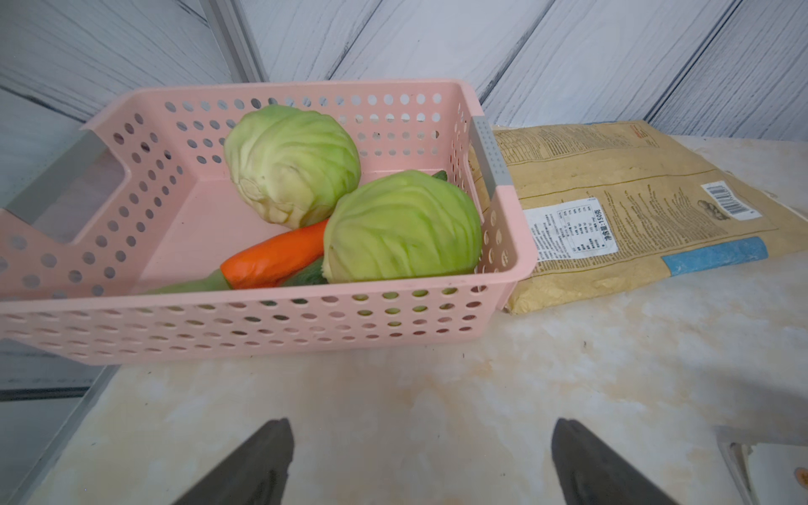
- gripper aim correction toward the carrot at pixel (275, 257): 0.090 m to the left, 0.004 m up
- nearest to tool tip (the blue strip at pixel (715, 255) vs the pink basket at pixel (262, 325)): the pink basket
- the carrot at pixel (275, 257) camera distance: 0.190 m
